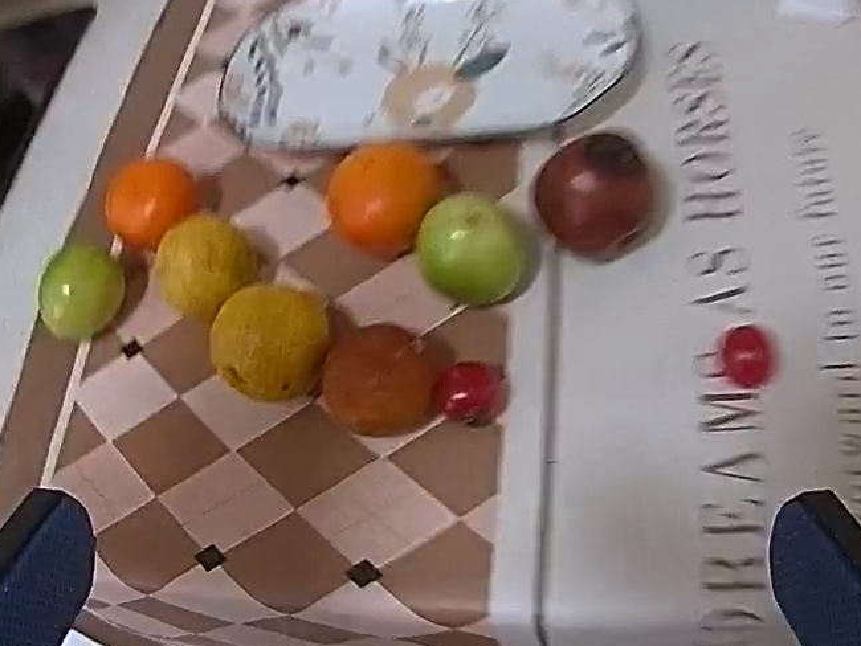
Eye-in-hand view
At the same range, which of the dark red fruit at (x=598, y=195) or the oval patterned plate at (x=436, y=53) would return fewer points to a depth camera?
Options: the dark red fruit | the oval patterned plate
the dark red fruit
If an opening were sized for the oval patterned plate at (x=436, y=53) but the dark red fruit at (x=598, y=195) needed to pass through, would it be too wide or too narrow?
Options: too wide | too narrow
too wide
